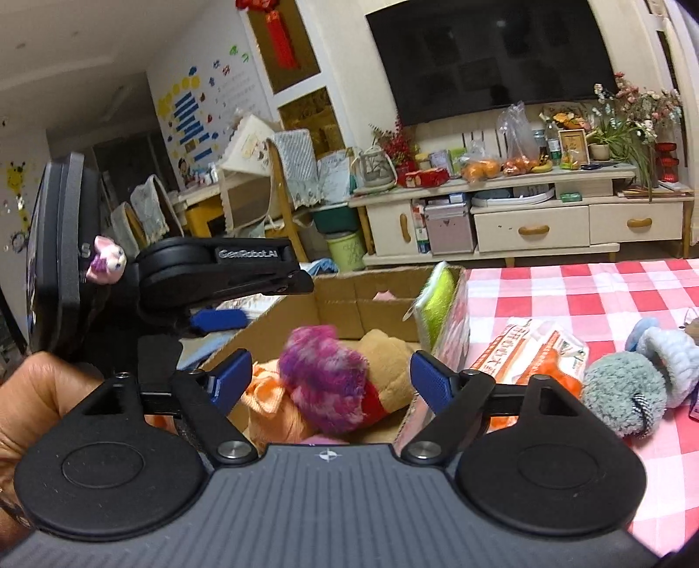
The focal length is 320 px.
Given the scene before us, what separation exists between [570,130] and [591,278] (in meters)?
1.02

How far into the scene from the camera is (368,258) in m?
1.60

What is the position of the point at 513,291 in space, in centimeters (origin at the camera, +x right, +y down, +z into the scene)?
(24.0, 1.5, 39.1)

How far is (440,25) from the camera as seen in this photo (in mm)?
1077

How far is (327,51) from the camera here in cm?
147.0

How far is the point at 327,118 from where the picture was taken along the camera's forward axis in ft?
5.63

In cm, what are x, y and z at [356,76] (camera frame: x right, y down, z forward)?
(12.6, -104.6, 146.0)

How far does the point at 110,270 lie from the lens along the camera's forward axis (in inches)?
4.93

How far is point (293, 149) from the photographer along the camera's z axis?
5.053 ft

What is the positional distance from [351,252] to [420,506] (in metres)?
1.64

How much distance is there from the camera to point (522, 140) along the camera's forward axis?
104.1 cm

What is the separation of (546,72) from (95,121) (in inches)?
154.82

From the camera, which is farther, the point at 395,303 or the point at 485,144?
the point at 485,144

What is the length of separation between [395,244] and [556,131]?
35.63 inches

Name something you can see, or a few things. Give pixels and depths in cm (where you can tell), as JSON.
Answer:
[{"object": "purple-pink knitted ball", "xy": [323, 376]}, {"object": "green-yellow pack", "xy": [437, 297]}, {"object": "tan plush toy", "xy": [389, 358], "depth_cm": 24.3}, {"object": "grey-green fuzzy ball", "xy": [621, 393]}, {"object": "orange cloth", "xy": [271, 402]}, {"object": "orange snack bag", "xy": [542, 345], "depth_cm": 21.1}]

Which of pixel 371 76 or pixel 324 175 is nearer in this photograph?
pixel 371 76

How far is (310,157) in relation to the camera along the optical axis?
5.444ft

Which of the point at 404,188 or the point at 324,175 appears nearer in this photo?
the point at 404,188
